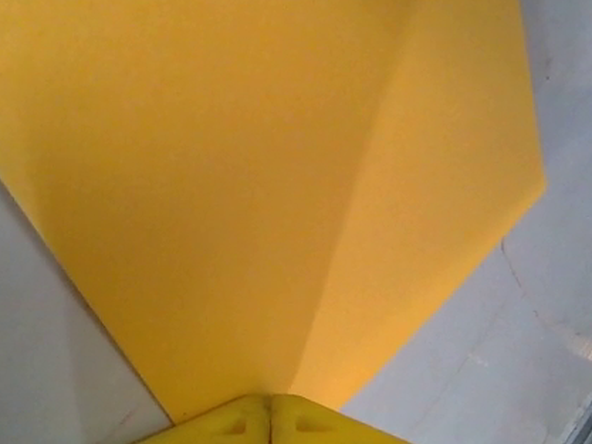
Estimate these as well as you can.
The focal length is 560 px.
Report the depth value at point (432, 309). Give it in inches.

4.9 inches.

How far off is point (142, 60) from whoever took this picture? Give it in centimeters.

6.5 centimeters.

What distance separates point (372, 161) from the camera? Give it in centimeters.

9.9 centimeters.

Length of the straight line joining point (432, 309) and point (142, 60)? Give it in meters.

0.086 meters.

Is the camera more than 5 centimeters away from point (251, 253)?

Yes.

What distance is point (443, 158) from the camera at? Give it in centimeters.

11.4 centimeters.

